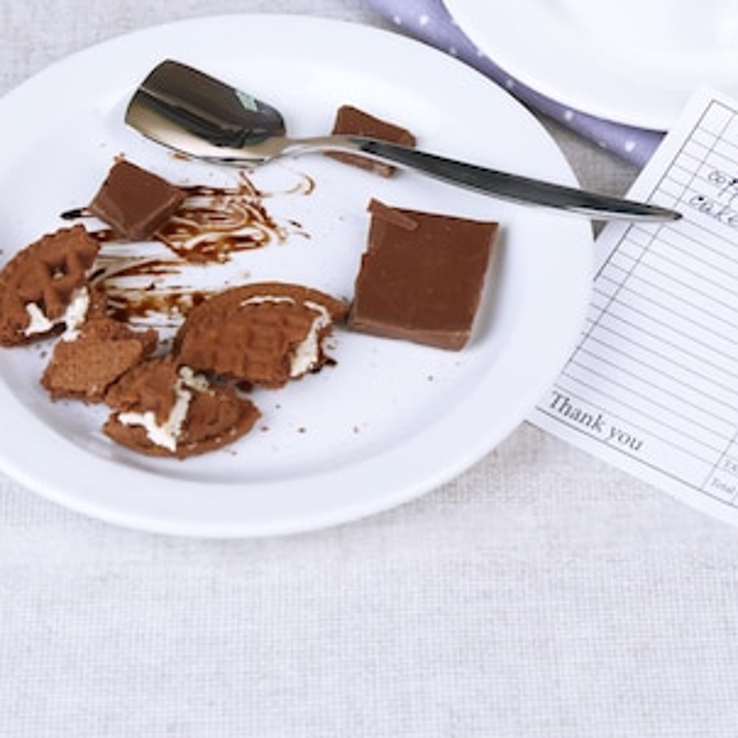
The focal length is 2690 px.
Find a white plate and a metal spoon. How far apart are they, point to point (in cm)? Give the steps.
White plate: at (304, 421), depth ≈ 68.1 cm
Metal spoon: at (262, 138), depth ≈ 73.4 cm
Gap across the image ≈ 7.5 cm
Depth gap = 73.4 − 68.1 = 5.3 cm
Straight-line distance = √(gap across the image² + depth gap²) = √(7.5² + 5.3²) = 9.2 cm
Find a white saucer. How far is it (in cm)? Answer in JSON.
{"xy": [599, 67], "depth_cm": 74.8}
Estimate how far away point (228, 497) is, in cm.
65.6
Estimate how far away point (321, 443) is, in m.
0.678
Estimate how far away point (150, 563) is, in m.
0.675
